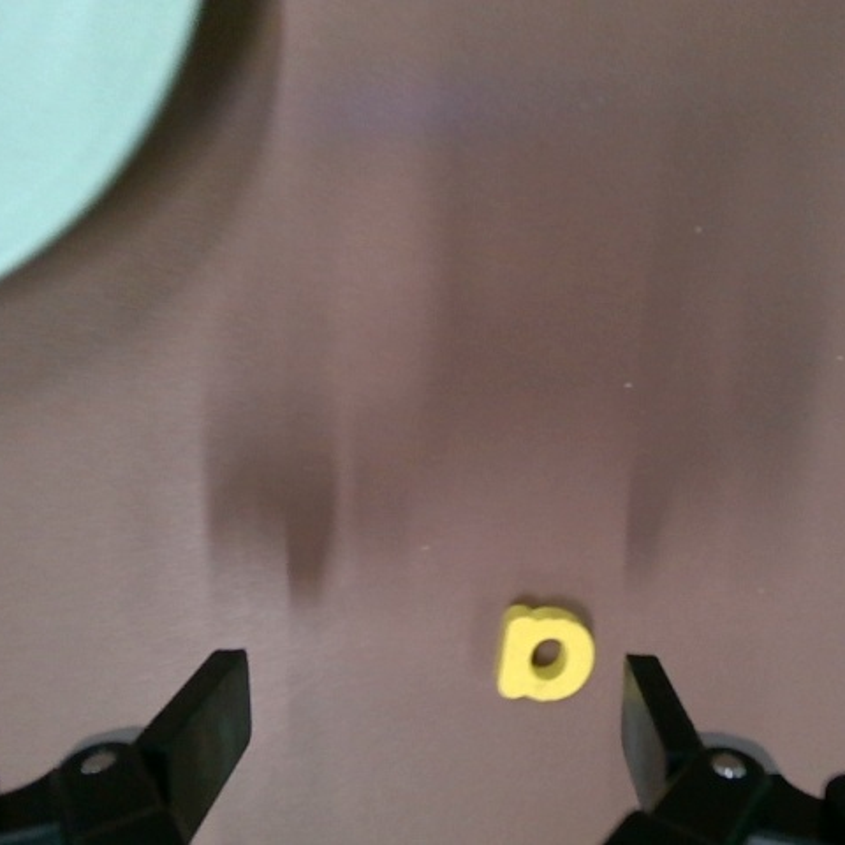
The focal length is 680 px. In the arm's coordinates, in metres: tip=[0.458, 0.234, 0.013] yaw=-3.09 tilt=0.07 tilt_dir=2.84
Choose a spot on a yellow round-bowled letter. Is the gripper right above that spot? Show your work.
Yellow round-bowled letter: at (544, 648)
Spot straight below the gripper: (440, 631)
Offset right in the image ≈ 0.029 m
Offset up in the image ≈ -0.006 m
Image right, in the arm's axes = (cos(yaw), sin(yaw)) = (cos(-3.09), sin(-3.09)) = (-0.999, -0.052)
Image up, in the arm's axes = (-sin(yaw), cos(yaw)) = (0.052, -0.999)
Move = offset right * image right + offset up * image up = 0.029 * (-0.999, -0.052) + (-0.006) * (0.052, -0.999) = (-0.029, 0.004) m
Target = tip + move = (0.458, 0.234) + (-0.029, 0.004) = (0.429, 0.238) m
Distance to move = sqrt((-0.029)^2 + 0.004^2) = 0.029 m
Lined up (within 0.02 m)? 0.029 >= 0.02, so no
